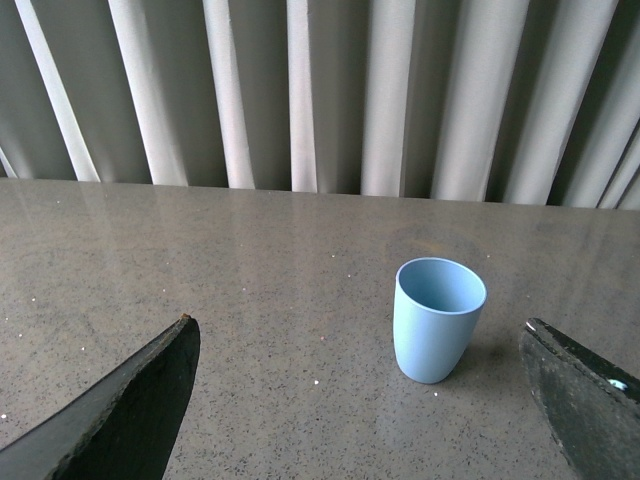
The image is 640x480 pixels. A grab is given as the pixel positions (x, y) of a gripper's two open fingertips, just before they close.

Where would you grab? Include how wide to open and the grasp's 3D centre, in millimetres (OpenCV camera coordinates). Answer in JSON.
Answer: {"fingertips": [[387, 297], [486, 321]], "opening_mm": 90, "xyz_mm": [106, 58, 364]}

